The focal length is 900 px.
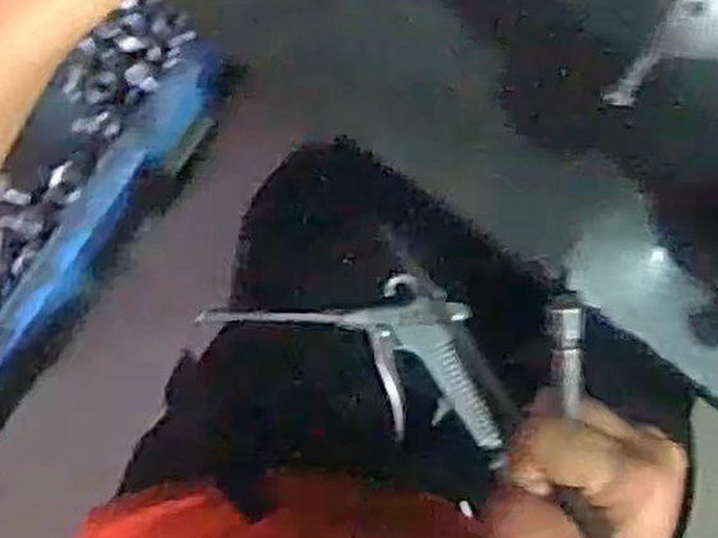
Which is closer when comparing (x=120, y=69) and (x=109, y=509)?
(x=109, y=509)

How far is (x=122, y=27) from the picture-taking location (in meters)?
0.639

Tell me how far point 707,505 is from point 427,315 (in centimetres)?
73.4

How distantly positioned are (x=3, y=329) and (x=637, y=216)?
36.4 cm

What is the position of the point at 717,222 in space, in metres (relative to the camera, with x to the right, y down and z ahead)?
(0.185, -0.024, 0.454)

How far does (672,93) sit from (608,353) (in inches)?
7.73

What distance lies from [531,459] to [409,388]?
26.2 cm

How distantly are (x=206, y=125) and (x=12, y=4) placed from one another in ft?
1.069

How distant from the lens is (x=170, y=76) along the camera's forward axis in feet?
2.126

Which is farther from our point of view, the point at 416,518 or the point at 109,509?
the point at 109,509

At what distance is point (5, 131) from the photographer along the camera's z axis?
0.369 metres

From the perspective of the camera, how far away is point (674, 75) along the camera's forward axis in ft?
1.442

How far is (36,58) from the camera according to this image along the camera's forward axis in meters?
0.359

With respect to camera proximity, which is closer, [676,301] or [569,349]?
[569,349]

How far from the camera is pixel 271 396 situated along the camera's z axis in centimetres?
60.2

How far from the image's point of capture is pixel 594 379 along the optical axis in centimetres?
58.0

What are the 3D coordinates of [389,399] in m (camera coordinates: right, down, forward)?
(0.020, 0.085, 0.581)

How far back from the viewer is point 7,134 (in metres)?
0.371

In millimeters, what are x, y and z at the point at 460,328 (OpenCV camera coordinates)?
(66, 39, 582)

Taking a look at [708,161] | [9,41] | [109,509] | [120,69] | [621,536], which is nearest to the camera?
[621,536]

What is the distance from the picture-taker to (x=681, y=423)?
57.9 centimetres

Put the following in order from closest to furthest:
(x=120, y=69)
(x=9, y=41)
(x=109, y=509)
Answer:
(x=9, y=41) → (x=109, y=509) → (x=120, y=69)

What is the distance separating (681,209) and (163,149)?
36.7 cm
